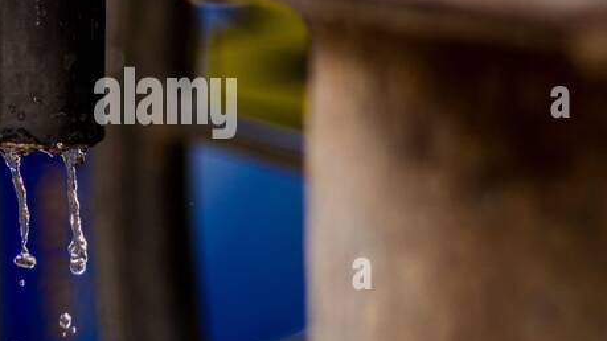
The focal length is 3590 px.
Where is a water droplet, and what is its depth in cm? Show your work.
Location: (74, 210)
Edge pixels: (72, 147), (81, 272)
Span in the image = sqrt((81 - 72)**2 + (272 - 147)**2) = 125 px
Actual span ~ 4.7 cm
Depth = focal length * actual span / span in the image = 3590 * 4.7 / 125 = 135.0 cm
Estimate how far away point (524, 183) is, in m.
0.998
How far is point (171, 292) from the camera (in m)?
1.446
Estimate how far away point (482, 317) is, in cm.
100.7
